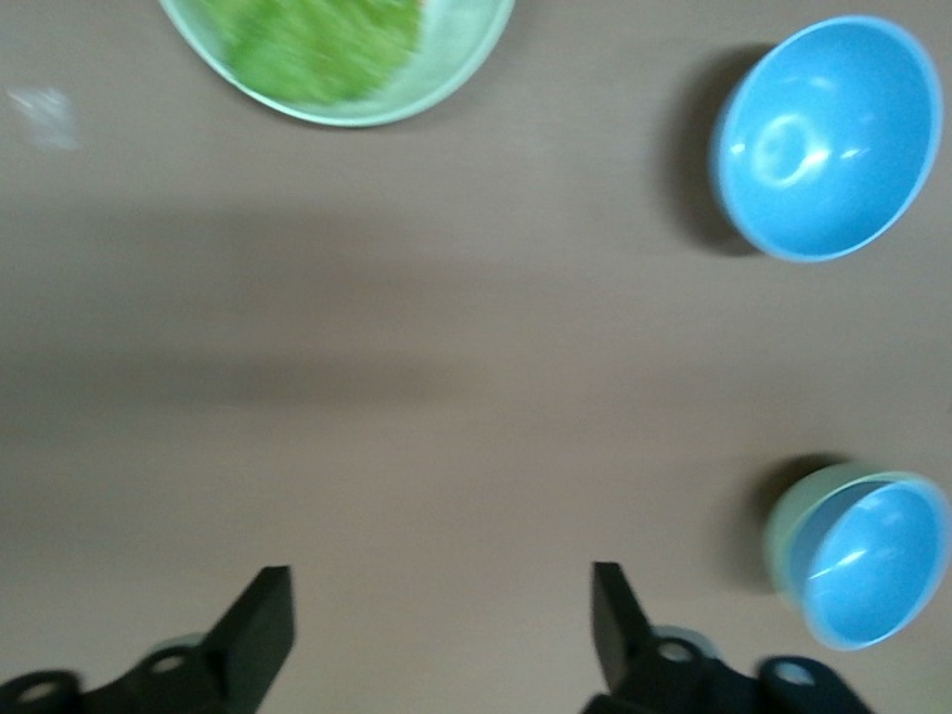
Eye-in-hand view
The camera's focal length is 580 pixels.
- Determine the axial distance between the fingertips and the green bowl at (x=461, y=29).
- Looks like 19.3 cm.
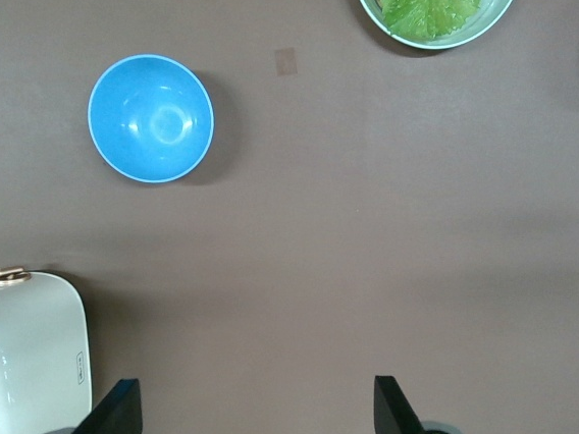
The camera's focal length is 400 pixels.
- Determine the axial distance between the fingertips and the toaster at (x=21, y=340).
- Looks like 21.6 cm.
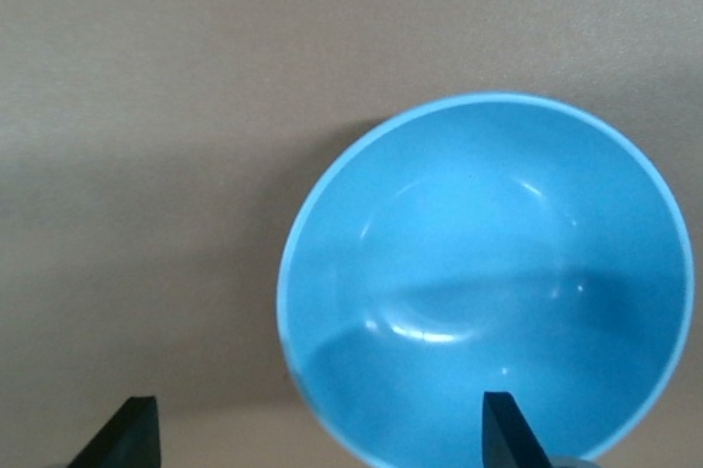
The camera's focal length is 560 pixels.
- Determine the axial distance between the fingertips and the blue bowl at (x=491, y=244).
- Looks like 6.2 cm.
